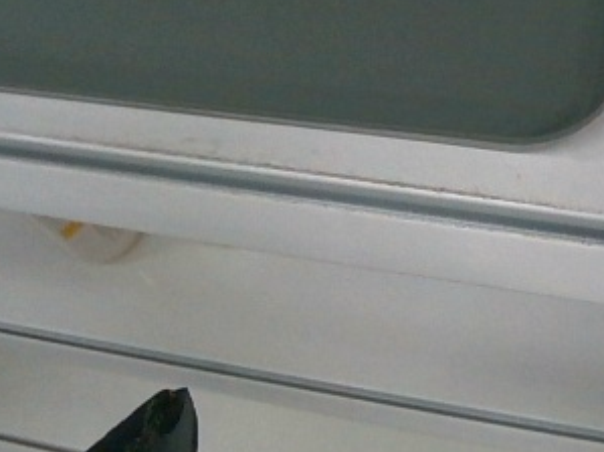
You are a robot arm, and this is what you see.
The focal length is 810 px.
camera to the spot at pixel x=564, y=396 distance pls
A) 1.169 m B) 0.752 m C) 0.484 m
C) 0.484 m
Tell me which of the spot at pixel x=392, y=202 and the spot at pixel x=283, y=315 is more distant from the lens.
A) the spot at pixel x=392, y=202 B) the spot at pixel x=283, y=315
B) the spot at pixel x=283, y=315
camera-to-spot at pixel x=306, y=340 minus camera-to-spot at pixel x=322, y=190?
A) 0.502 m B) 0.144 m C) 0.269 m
C) 0.269 m
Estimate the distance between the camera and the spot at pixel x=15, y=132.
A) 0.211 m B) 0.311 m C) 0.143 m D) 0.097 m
B) 0.311 m
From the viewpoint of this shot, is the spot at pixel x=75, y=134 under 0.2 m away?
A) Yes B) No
B) No
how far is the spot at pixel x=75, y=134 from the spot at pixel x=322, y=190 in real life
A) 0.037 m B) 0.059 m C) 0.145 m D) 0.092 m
D) 0.092 m
